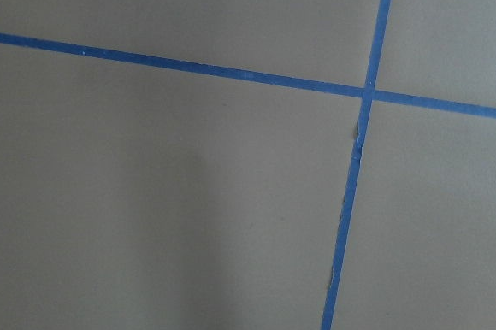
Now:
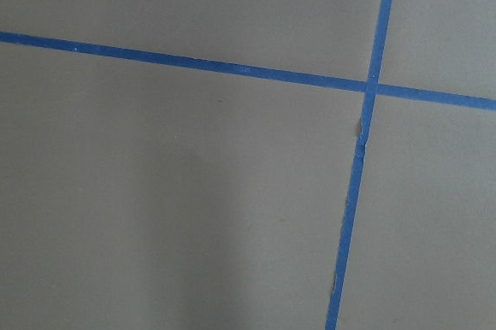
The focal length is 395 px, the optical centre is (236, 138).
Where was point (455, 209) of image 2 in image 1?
[445, 208]
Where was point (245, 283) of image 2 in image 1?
[247, 279]
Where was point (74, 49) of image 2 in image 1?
[82, 52]
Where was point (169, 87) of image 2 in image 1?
[175, 91]
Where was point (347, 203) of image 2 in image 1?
[344, 202]
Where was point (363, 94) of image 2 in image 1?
[360, 99]
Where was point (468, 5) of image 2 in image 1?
[459, 17]
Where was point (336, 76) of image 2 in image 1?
[335, 82]
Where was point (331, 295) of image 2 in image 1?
[328, 290]
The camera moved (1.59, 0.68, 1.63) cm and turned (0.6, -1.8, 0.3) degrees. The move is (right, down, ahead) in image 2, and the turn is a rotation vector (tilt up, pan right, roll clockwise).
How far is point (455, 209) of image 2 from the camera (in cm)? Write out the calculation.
Same point in image 1: (445, 208)
Lens distortion: small
With the camera's turn undone = (445, 208) rotated by (-0.6, 1.8, -0.3) degrees = (462, 212)
Parallax in x = 462 - 455 = 7 px, too small to triangulate
Depth by eye ~ 37.9 cm
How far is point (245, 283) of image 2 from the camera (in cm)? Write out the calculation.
Same point in image 1: (247, 279)
Lens distortion: small
With the camera's turn undone = (247, 279) rotated by (-0.6, 1.8, -0.3) degrees = (260, 284)
Parallax in x = 260 - 245 = 15 px
Pixels from centre = 260 - 236 = 24 px
Depth = (focal length * move right - pixels from centre * move ahead) / parallax = (395 * 1.59 - 24 * 1.63) / 15 = (628.05 - 39.12) / 15 = 588.93 / 15 = 39.3 cm
